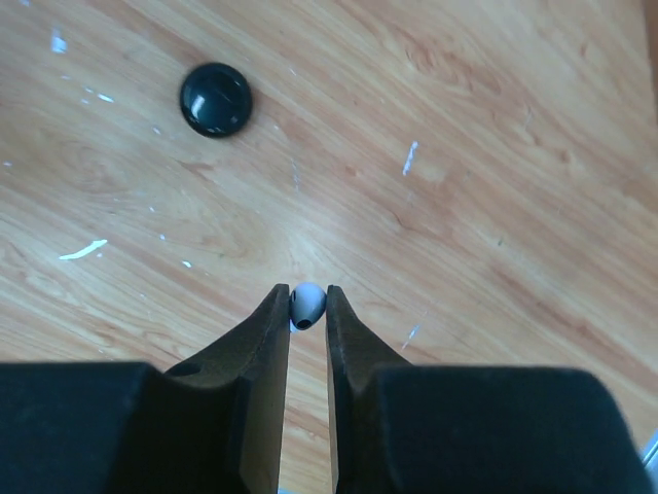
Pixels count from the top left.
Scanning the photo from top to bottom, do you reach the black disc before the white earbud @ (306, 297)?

Yes

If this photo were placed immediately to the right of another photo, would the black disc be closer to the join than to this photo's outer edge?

Yes

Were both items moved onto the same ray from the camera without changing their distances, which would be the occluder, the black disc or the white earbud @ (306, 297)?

The white earbud

